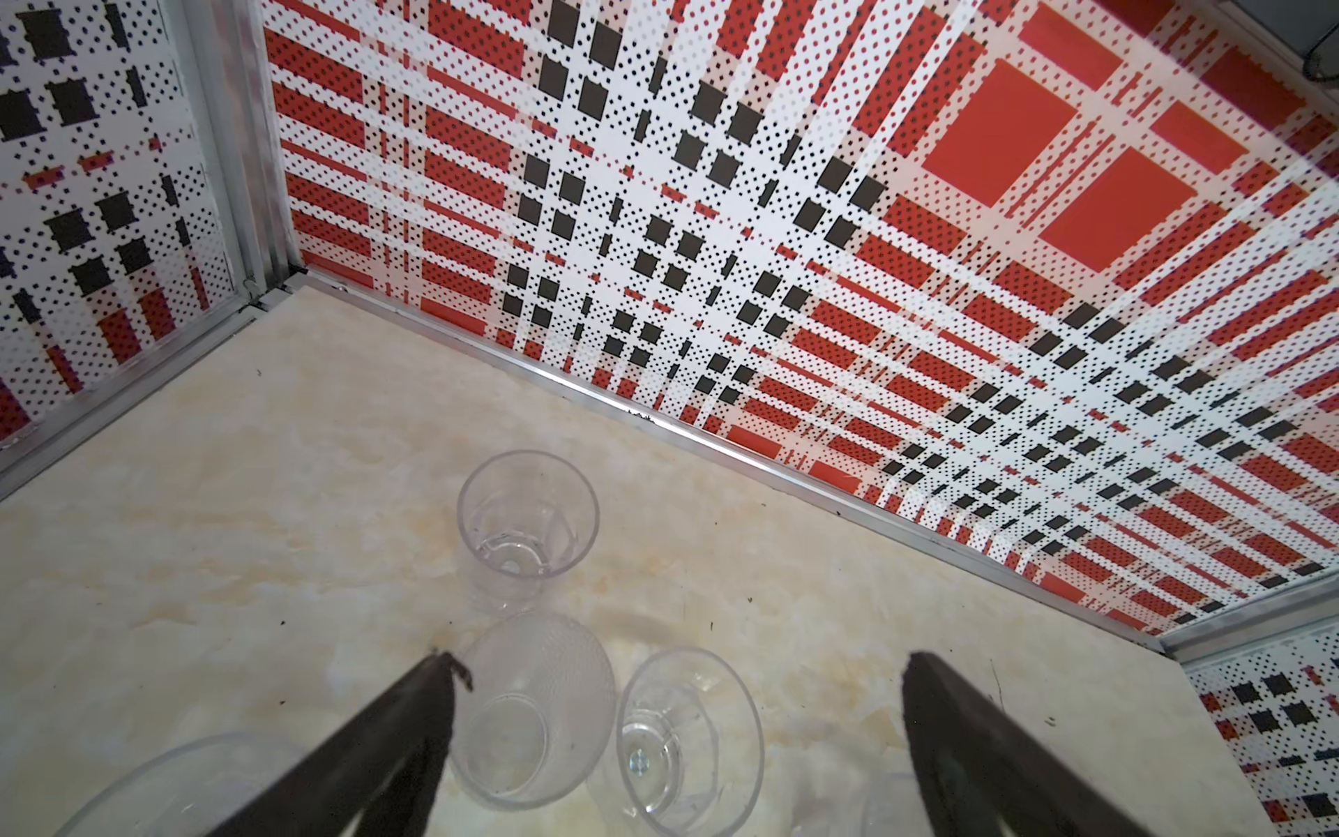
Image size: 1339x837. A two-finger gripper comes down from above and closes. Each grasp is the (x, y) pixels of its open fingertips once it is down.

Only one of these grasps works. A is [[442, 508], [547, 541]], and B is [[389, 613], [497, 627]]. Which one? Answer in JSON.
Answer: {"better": "A", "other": "slips"}

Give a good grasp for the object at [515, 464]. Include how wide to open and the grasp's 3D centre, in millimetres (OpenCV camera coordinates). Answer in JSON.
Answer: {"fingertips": [[464, 596], [598, 538]], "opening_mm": 90, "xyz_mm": [-88, 89, 297]}

